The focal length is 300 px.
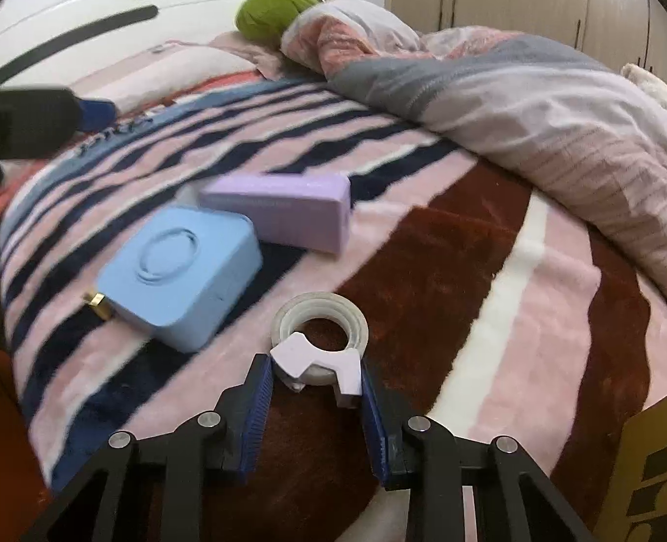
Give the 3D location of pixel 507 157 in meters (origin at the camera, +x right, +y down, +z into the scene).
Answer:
(0.203, -0.133, 0.289)

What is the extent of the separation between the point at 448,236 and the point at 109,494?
210 mm

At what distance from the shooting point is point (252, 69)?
54.7cm

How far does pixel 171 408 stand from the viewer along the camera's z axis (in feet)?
0.379

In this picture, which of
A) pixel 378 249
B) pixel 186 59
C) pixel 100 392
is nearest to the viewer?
pixel 100 392

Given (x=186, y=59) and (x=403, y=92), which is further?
(x=186, y=59)

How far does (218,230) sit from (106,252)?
11.3 centimetres

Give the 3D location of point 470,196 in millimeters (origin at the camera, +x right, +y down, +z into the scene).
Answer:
(123, -68, 245)

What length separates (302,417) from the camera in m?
0.117

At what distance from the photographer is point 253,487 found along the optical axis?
0.095 metres

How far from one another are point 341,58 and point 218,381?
54.1cm

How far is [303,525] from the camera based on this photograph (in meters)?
0.085

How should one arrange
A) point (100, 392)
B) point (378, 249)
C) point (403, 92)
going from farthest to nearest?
point (403, 92) > point (378, 249) > point (100, 392)

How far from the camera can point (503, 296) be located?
16.3 cm

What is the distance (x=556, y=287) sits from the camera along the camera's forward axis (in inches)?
6.56

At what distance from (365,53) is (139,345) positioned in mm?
569

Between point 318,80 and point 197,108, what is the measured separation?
274mm

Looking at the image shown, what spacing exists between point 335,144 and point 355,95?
21.7 cm

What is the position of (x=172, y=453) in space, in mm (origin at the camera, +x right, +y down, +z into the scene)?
(-38, 44, 55)

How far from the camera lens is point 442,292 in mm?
166

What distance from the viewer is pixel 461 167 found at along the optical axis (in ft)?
0.962

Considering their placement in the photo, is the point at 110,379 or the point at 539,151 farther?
the point at 539,151

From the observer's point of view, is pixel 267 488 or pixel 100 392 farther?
pixel 100 392
